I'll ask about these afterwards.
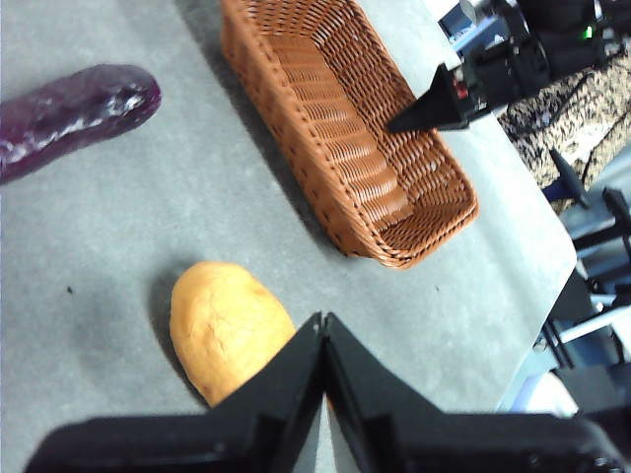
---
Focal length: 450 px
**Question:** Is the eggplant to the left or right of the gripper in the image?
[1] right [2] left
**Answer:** 2

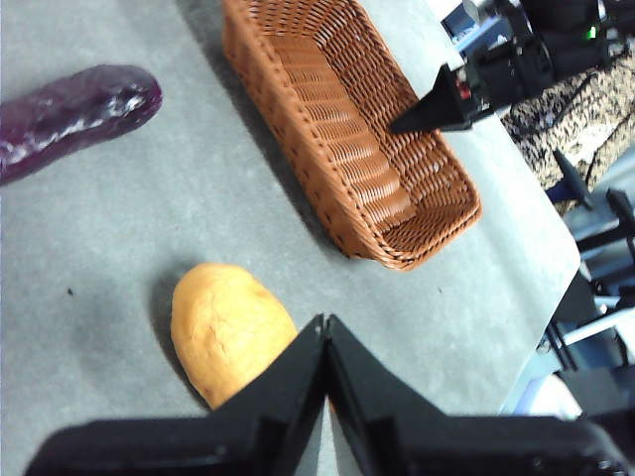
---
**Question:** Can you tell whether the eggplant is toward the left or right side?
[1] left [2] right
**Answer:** 1

